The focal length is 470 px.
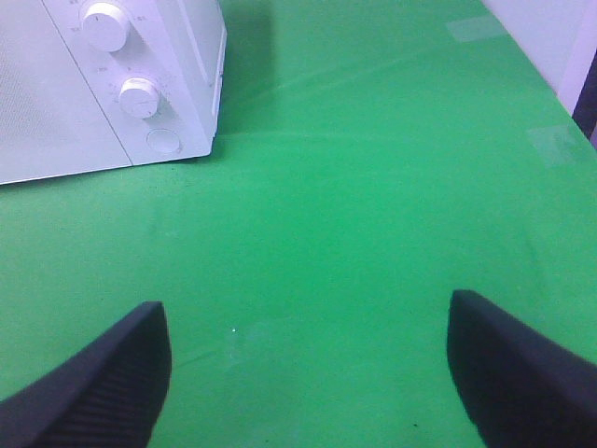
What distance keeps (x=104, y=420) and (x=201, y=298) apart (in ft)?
1.10

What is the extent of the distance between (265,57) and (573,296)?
0.50 meters

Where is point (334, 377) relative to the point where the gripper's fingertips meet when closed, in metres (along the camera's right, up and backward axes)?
(0.023, -0.093, -0.245)

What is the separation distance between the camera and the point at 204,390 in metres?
0.36

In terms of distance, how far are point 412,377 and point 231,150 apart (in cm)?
32.5

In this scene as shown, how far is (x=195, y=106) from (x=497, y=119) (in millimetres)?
344

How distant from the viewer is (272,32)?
2.422 ft

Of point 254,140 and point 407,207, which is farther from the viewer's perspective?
point 254,140

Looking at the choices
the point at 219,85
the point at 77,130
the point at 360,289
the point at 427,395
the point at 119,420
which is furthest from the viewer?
the point at 219,85

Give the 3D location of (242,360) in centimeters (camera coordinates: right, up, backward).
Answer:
(-4.6, -12.4, -37.8)

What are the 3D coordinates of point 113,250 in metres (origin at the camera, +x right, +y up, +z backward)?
(-0.185, -0.044, -0.469)

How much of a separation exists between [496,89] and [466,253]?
263mm

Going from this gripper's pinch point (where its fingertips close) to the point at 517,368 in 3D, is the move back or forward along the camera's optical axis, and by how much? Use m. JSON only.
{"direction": "back", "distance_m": 0.022}

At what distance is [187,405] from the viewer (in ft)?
1.18

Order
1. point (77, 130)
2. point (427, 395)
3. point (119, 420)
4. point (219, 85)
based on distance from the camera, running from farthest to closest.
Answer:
point (219, 85)
point (77, 130)
point (427, 395)
point (119, 420)

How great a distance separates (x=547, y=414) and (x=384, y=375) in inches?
11.39

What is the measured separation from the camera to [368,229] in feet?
1.49

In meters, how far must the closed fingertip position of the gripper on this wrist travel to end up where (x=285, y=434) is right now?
0.26

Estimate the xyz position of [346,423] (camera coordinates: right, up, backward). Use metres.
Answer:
(0.035, -0.156, -0.339)

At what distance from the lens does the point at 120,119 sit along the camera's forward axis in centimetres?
49.4

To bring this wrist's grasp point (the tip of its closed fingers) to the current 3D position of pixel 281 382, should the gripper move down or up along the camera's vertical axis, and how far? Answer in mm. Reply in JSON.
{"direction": "down", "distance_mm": 97}

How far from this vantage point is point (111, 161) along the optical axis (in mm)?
539

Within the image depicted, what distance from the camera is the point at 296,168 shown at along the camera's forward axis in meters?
0.52

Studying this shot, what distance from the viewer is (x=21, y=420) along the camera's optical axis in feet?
0.22

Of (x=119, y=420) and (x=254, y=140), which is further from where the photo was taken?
(x=254, y=140)

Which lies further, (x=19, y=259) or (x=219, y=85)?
(x=219, y=85)

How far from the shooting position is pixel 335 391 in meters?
0.35
